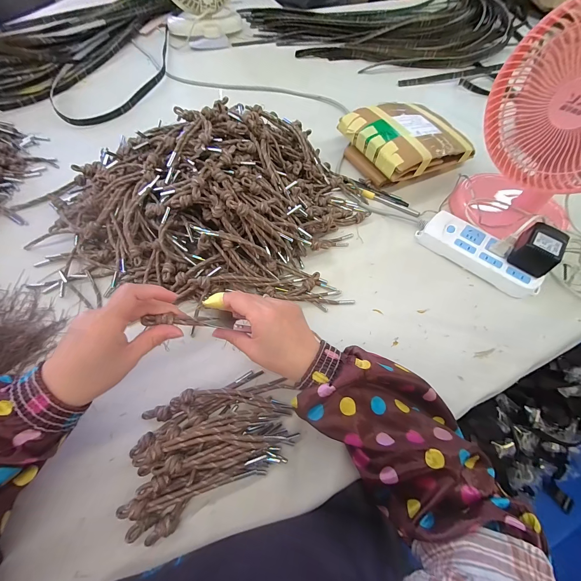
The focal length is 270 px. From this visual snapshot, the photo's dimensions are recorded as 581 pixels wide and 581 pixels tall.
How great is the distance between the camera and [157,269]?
0.387 metres

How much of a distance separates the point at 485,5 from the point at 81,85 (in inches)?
53.25

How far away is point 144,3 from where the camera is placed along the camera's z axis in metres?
0.834

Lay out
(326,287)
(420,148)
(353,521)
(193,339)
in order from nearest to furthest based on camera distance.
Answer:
(353,521) → (193,339) → (326,287) → (420,148)

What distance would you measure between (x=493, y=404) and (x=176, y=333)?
3.244 ft

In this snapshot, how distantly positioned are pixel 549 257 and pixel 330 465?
1.341 feet

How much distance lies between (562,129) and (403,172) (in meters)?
0.203

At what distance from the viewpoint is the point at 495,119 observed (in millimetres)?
413

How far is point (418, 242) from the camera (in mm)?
479

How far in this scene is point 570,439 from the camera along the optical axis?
2.553ft

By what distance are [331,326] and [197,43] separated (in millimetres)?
924

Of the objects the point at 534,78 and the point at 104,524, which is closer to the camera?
the point at 104,524

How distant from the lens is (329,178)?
1.733ft

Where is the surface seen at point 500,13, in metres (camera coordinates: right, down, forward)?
(0.741, -0.980, 0.972)

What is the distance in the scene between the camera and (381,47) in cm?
84.4

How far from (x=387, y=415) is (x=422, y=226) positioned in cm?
35.0

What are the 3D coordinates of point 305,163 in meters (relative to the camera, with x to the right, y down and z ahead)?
(0.026, -0.229, 0.496)

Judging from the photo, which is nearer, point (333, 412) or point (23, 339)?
point (333, 412)

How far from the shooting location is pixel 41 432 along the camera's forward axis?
0.219m

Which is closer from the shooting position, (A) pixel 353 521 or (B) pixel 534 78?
(A) pixel 353 521

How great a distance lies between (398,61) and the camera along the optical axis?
2.701 feet

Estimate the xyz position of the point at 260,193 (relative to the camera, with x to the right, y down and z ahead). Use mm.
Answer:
(-44, -144, 409)

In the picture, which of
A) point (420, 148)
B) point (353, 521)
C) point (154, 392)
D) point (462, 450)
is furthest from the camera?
point (420, 148)
